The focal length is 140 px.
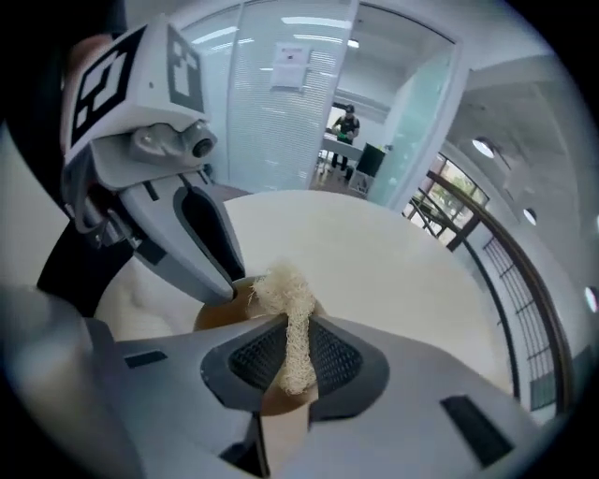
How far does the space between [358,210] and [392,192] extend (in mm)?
1283

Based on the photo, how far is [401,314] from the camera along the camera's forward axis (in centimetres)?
18.1

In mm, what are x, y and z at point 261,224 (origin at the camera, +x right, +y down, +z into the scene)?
(-74, -36, 267)

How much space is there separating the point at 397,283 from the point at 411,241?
20.1 centimetres

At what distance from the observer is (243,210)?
11.39 inches

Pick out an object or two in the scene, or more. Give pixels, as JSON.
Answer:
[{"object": "scrubber", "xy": [292, 318]}]

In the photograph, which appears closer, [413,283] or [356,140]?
[413,283]

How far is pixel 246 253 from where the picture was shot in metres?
0.214

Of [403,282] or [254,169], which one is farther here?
[254,169]

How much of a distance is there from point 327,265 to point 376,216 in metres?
0.280

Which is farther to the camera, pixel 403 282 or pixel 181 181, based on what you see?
pixel 403 282

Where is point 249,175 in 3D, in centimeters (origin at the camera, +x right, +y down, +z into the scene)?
(-62.0, -82.7, 158.5)

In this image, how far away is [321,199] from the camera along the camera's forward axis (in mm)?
388

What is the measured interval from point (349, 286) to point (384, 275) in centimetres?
8.5

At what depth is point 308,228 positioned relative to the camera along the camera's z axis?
282 millimetres

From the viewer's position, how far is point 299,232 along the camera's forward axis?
268 millimetres

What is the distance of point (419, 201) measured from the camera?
3.458 m

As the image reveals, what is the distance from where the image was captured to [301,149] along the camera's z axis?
49.59 inches
